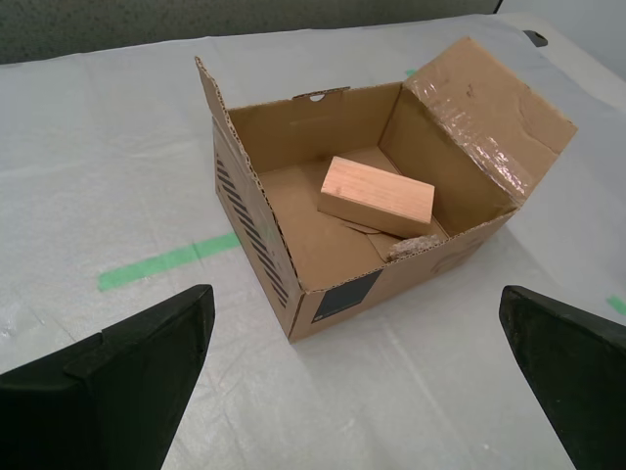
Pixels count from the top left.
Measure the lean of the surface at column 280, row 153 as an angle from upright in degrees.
1
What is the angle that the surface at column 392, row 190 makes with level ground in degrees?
3
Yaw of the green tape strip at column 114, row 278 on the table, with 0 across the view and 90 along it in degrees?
28
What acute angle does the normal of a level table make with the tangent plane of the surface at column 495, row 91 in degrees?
33
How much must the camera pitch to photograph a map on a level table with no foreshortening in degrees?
36
